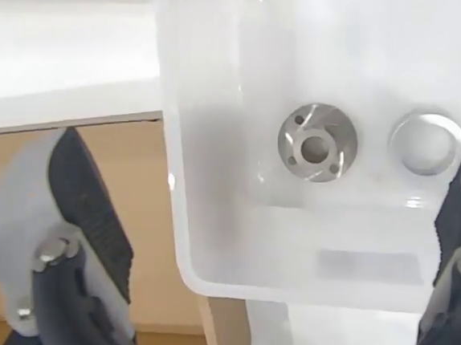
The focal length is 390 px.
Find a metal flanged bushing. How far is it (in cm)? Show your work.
Position in the image: (316, 135)
Edges: (278, 142), (356, 142)
Size in the image = 356 - 278 = 78 px
True size ≈ 5.3 cm
Distance = focal length × true size / size in the image = 390 × 5.3 / 78 = 26.5 cm
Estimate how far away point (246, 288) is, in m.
0.204
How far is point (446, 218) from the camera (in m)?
0.107
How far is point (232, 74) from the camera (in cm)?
27.5
